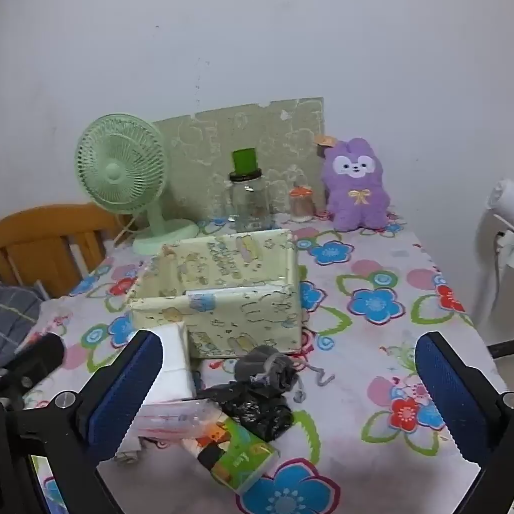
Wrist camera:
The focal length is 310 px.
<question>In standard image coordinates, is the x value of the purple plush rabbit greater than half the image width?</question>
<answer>Yes</answer>
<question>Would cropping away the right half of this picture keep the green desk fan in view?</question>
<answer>Yes</answer>
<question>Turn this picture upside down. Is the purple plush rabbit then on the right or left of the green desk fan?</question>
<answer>Left</answer>
